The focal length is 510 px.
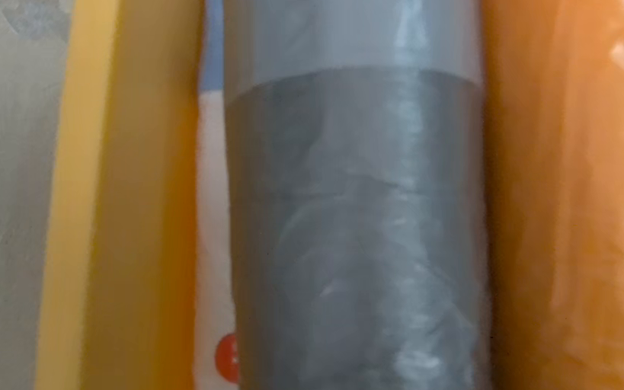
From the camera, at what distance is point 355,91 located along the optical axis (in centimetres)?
7.6

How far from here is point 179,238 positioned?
11.9 centimetres

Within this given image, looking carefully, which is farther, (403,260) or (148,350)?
(148,350)

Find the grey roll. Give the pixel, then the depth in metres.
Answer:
(356,239), 0.074 metres

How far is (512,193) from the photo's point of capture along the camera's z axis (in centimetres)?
8.4

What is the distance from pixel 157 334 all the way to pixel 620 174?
0.307 feet

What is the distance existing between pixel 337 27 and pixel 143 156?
0.161ft

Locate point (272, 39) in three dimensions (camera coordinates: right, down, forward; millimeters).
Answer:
(-6, -23, 82)

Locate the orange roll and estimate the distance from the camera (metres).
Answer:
[600, 162], 0.078 metres

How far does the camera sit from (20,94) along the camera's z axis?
16.8 centimetres

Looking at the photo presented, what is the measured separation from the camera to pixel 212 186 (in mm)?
115

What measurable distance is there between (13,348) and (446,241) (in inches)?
5.58

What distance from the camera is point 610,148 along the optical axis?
0.255 feet

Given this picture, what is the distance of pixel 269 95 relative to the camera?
0.081 m

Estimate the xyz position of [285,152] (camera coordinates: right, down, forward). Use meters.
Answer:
(-0.004, -0.006, 0.079)

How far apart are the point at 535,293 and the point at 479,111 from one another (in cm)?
2.9

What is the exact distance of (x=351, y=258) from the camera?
7.3cm

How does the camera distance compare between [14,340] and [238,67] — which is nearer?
[238,67]

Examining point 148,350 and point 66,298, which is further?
point 148,350
